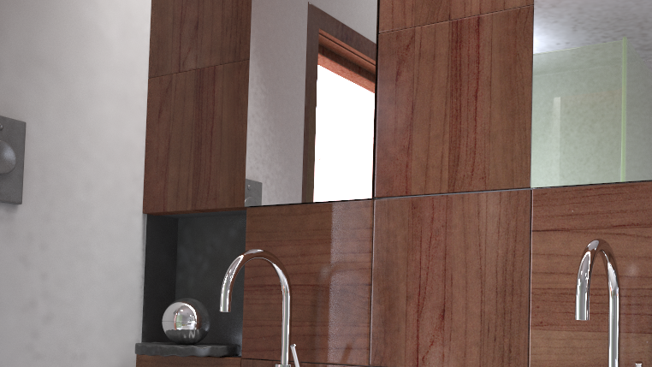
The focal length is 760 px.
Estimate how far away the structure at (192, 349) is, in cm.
166.3
